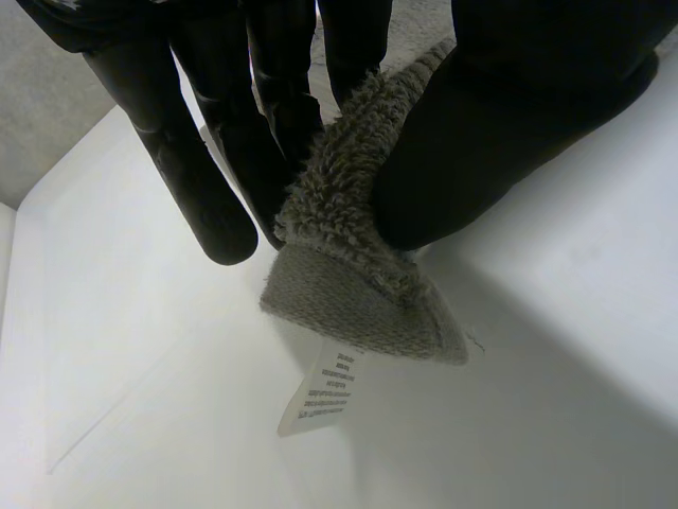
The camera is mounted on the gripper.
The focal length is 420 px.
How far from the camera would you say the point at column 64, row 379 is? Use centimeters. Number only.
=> 29.9
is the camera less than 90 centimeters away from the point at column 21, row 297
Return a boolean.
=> True
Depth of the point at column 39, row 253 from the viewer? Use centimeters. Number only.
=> 46.1
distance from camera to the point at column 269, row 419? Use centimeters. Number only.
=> 19.3
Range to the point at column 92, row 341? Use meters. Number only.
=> 0.304
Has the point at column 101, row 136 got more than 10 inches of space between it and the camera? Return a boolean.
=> True
